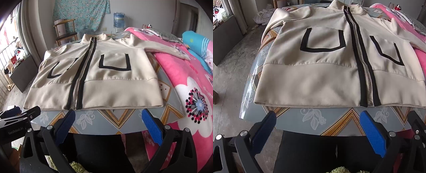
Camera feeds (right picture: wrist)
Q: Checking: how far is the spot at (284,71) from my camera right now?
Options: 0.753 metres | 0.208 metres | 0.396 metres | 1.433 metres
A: 0.208 metres
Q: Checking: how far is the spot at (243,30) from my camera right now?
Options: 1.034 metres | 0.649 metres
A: 1.034 metres
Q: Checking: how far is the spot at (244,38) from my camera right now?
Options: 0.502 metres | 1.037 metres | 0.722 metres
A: 1.037 metres
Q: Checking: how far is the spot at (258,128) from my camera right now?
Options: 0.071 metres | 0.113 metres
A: 0.071 metres
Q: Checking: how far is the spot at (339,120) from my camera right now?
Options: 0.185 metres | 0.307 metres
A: 0.185 metres
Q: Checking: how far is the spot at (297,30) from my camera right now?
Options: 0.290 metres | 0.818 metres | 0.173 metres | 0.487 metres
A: 0.290 metres
